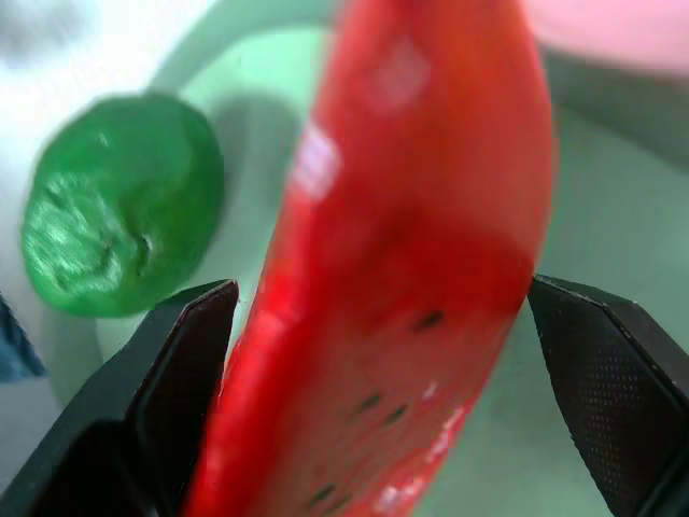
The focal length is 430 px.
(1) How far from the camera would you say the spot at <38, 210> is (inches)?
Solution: 4.7 inches
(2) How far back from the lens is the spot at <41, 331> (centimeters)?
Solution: 19.1 centimeters
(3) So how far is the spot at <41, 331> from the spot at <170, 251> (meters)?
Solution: 0.115 meters
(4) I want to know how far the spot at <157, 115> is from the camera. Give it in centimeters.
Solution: 12.3 centimeters
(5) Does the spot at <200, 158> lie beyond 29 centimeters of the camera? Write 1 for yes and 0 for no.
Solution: 0
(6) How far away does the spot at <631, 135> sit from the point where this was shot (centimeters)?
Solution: 9.5 centimeters
